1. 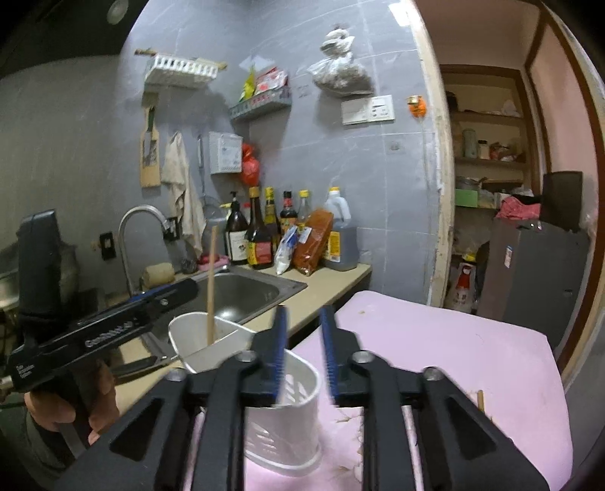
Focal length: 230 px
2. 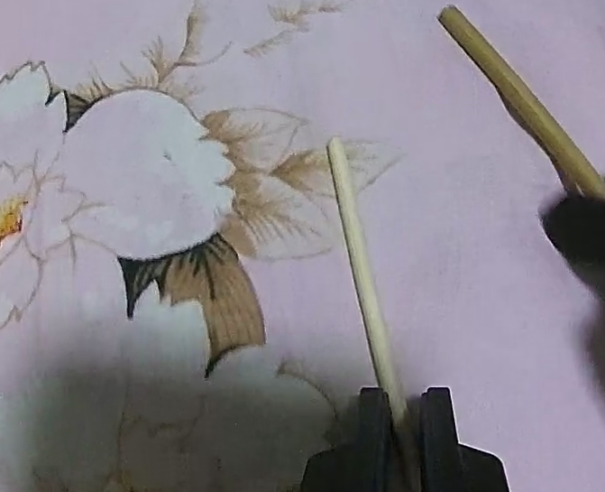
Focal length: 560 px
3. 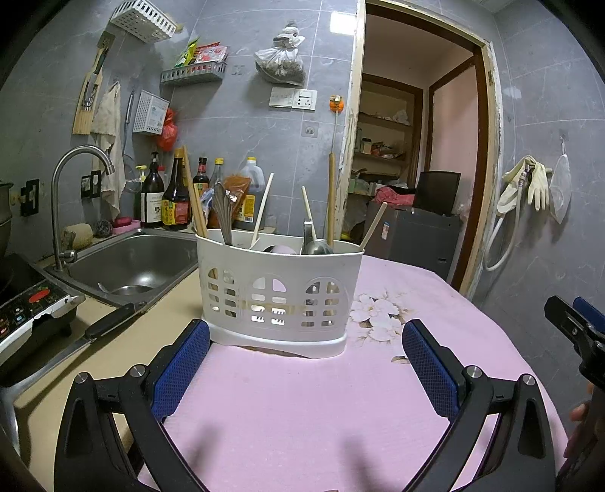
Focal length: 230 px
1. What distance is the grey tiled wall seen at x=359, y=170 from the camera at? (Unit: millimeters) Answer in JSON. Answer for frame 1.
{"estimate_mm": 690}
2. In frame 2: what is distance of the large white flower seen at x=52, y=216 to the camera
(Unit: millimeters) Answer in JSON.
{"estimate_mm": 126}
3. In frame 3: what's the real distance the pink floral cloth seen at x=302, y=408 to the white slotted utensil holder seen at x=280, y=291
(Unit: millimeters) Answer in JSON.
{"estimate_mm": 118}
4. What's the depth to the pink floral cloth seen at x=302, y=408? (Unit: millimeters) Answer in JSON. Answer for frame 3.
{"estimate_mm": 181}
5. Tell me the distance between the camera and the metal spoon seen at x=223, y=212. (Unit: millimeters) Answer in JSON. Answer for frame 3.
{"estimate_mm": 198}
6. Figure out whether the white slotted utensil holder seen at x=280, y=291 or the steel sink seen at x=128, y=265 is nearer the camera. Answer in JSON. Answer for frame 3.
{"estimate": "white slotted utensil holder"}
